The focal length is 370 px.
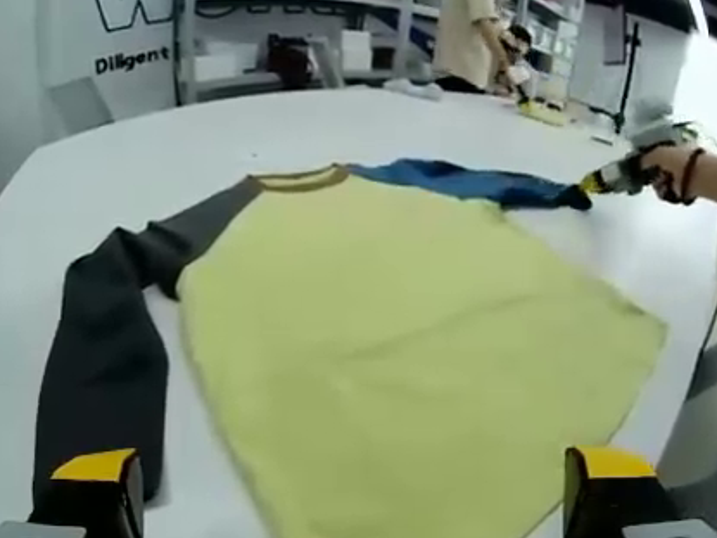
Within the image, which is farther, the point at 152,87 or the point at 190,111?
the point at 152,87

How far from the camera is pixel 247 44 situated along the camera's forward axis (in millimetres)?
2024

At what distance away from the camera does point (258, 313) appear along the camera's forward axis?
244 millimetres

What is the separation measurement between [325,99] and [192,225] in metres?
0.768

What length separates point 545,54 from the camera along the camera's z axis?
3.399 m

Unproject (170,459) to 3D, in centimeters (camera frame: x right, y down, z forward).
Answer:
(-10.0, 9.8, 15.5)

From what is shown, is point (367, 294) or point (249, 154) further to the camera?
point (249, 154)

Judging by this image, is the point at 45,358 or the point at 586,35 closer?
the point at 45,358

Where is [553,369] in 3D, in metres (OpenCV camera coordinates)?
(0.137, 0.068, 0.222)

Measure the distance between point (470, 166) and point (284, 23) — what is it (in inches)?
100.55

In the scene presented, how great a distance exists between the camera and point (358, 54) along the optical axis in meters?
2.272

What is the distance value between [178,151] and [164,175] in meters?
0.120

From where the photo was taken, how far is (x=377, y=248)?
0.323m

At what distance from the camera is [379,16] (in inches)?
103.50

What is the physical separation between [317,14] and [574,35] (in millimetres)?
3526

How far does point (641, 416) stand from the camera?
18.9 cm

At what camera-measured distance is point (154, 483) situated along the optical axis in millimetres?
140

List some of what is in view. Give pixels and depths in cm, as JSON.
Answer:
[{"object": "dark grey sleeve", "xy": [104, 353], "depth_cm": 19.9}, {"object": "standing person", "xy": [470, 25], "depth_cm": 132.6}, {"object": "blue sleeve", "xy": [470, 184], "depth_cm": 47.4}]
